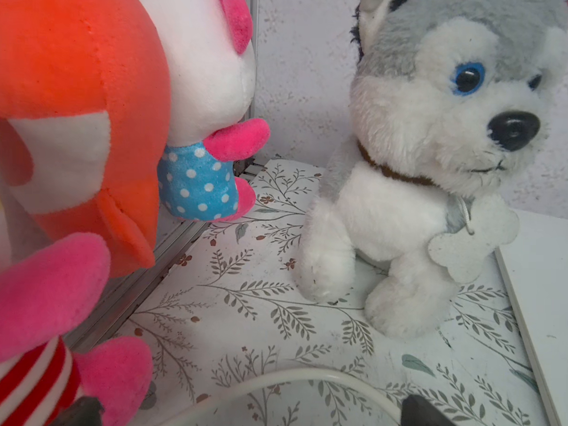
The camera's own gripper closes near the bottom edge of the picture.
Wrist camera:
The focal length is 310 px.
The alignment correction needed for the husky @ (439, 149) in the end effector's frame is 8.9 cm right and 5.3 cm up.
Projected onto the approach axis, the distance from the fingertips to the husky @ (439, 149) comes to 9.2 cm.
